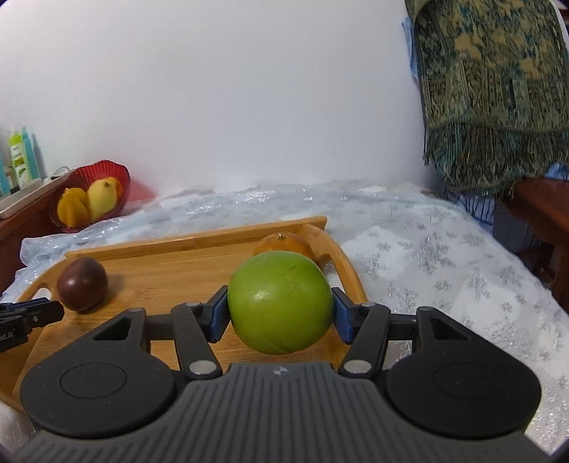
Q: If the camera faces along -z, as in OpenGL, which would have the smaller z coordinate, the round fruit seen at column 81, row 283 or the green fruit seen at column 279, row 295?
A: the round fruit
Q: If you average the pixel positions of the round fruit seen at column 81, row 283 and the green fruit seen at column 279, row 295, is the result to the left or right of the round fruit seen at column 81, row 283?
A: right
